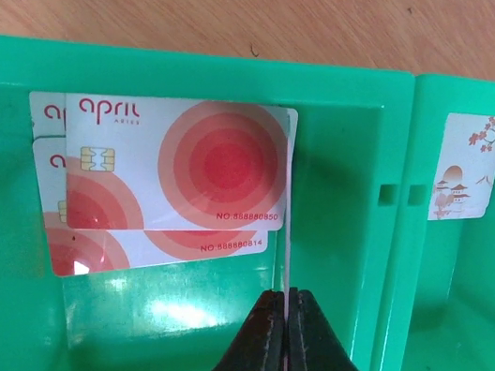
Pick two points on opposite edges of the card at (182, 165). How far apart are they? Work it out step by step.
Physical size ≈ 8.2 cm
Edge pixels: (68, 160), (286, 171)
Apparent size = √((286 - 68)² + (171 - 160)²) = 218 px
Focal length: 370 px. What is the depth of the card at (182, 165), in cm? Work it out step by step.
Depth = focal length · physical size / apparent size = 370 · 8.2 / 218 = 13.9 cm
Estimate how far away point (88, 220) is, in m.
0.137
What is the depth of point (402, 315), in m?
0.121
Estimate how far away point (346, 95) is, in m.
0.095
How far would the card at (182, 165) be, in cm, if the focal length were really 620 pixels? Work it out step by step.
Depth = focal length · physical size / apparent size = 620 · 8.2 / 218 = 23.3 cm
